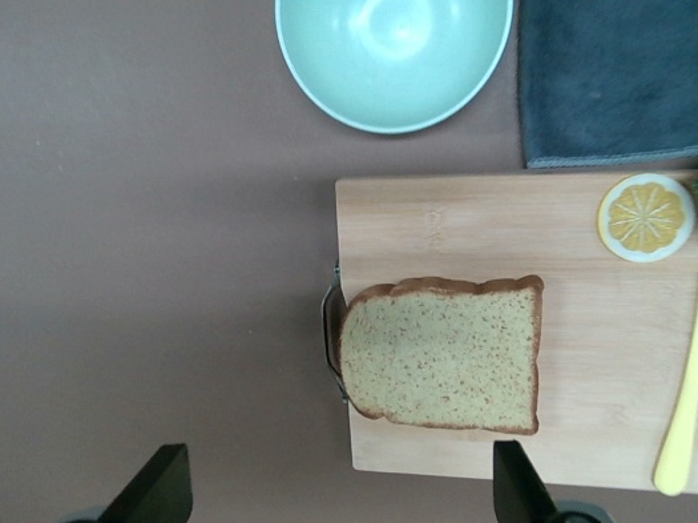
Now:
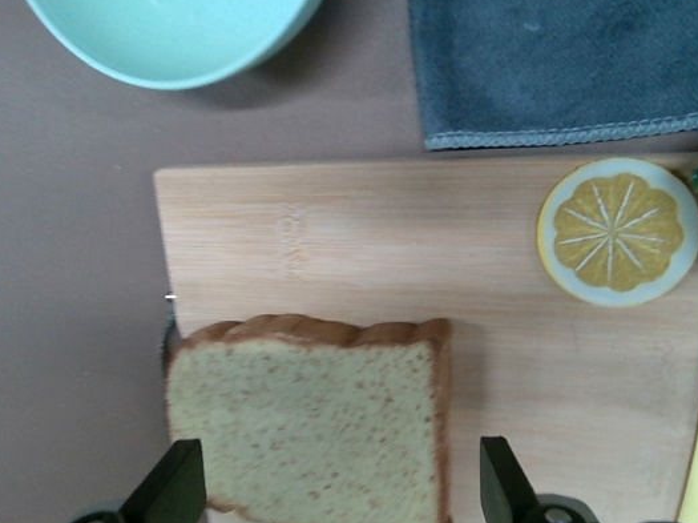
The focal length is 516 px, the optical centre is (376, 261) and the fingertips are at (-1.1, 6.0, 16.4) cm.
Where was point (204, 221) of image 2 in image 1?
[370, 215]
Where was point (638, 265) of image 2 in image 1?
[658, 236]
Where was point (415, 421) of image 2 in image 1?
[520, 340]
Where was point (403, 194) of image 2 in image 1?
[512, 196]
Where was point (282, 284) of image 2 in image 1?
[425, 256]
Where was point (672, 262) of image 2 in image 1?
[677, 234]
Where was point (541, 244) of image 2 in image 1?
[600, 225]
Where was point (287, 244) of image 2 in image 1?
[431, 229]
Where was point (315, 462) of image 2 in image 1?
[449, 375]
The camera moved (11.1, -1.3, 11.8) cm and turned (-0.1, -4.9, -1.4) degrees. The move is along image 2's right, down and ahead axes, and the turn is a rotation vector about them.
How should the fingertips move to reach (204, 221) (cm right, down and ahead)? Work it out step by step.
Match in image 1: (370, 215)
Lens distortion: small
Corrected for the turn = (370, 215) rotated by (0.1, 4.9, 1.4) degrees = (415, 214)
Parallax in x = 415 − 204 = 211 px
Pixels from centre = 415 − 376 = 39 px
Depth = (focal length × move right − pixels from centre × move ahead) ÷ parallax = (516 × 11.1 − 39 × 11.8) ÷ 211 = (5727.6 − 460.2) ÷ 211 = 5267.4 ÷ 211 = 25.0 cm
Right of the camera = (x − centre x) × depth ÷ focal length = (204 − 376) × 25.0 ÷ 516 = -8.3 cm
Down from the camera = (y − centre y) × depth ÷ focal length = (221 − 261) × 25.0 ÷ 516 = -1.9 cm
Offset = (right, down, depth) − fingertips = (-8.3, -1.9, 25.0) − (-1.1, 6.0, 16.4) = (-7.2, -7.9, 8.6) cm
Between the fingers? no
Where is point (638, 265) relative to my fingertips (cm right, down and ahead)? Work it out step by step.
Match in image 1: (658, 236)
Lens distortion: small
Corrected for the turn = (658, 236) rotated by (0.1, 4.9, 1.4) degrees = (719, 242)
Parallax in x = 719 − 638 = 81 px
Pixels from centre = 719 − 376 = 343 px
Depth = (focal length × move right − pixels from centre × move ahead) ÷ parallax = (516 × 11.1 − 343 × 11.8) ÷ 81 = (5727.6 − 4047.4) ÷ 81 = 1680.2 ÷ 81 = 20.7 cm
Right of the camera = (x − centre x) × depth ÷ focal length = (638 − 376) × 20.7 ÷ 516 = 10.5 cm
Down from the camera = (y − centre y) × depth ÷ focal length = (265 − 261) × 20.7 ÷ 516 = 0.2 cm
Offset = (right, down, depth) − fingertips = (10.5, 0.2, 20.7) − (-1.1, 6.0, 16.4) = (11.6, -5.8, 4.3) cm
Between the fingers? no
